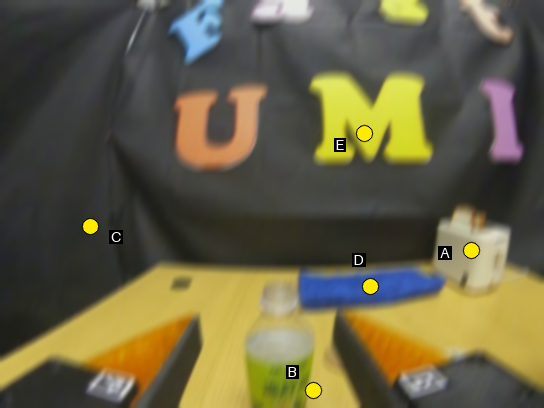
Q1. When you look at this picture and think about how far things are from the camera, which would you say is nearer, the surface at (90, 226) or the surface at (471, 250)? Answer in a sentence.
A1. The surface at (471, 250) is closer.

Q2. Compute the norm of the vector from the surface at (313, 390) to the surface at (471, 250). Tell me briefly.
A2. Best guess: 48.9 cm.

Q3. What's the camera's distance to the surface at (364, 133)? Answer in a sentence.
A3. I'd say 68.0 cm.

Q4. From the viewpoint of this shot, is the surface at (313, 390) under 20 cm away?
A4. no

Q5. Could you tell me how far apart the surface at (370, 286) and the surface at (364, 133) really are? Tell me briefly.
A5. Looks like 45.0 cm.

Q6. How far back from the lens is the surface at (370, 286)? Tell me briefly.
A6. Looks like 50.9 cm.

